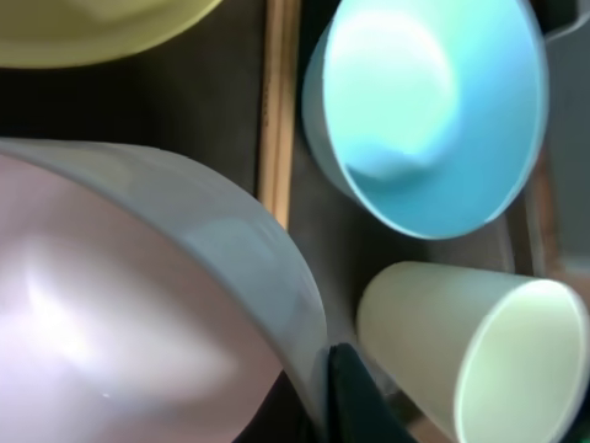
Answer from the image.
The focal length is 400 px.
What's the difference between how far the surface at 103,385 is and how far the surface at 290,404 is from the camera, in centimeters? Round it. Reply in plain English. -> Relative to the camera, the surface at 103,385 is deeper than the surface at 290,404 by 8 cm.
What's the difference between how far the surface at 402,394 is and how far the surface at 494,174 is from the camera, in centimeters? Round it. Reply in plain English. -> Relative to the camera, the surface at 402,394 is deeper than the surface at 494,174 by 4 cm.
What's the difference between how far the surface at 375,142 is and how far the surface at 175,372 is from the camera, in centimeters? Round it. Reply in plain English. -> Relative to the camera, the surface at 375,142 is deeper than the surface at 175,372 by 5 cm.
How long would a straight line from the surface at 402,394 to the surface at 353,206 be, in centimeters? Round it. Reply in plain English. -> In the real scene, the surface at 402,394 and the surface at 353,206 are separated by 12 cm, point to point.
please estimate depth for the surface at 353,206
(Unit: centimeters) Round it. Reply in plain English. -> The scene depth at the surface at 353,206 is 20 cm.
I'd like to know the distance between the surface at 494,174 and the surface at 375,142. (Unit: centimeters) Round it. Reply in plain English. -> The surface at 494,174 and the surface at 375,142 are 6 cm apart.
